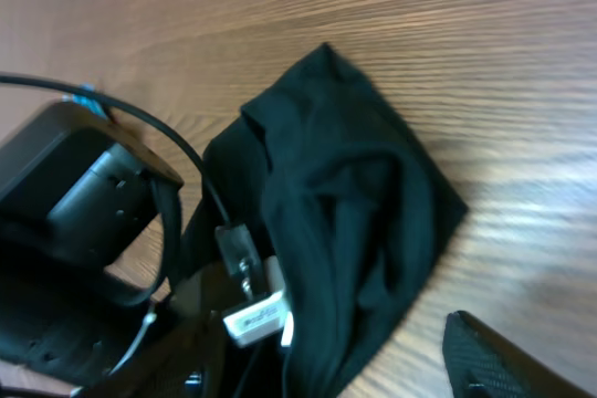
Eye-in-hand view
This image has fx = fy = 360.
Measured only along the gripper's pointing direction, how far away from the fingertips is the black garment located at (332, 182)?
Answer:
11.2 centimeters more.
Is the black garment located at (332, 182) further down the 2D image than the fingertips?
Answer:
No.
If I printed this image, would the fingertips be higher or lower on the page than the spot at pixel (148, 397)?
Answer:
In the image, the fingertips appear higher than the spot at pixel (148, 397).
